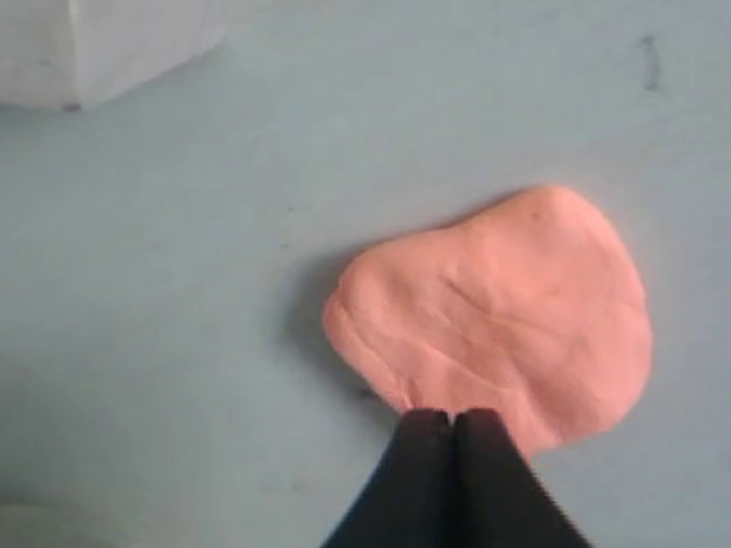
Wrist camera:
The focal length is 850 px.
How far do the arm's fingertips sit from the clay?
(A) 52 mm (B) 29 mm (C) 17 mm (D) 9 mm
(A)
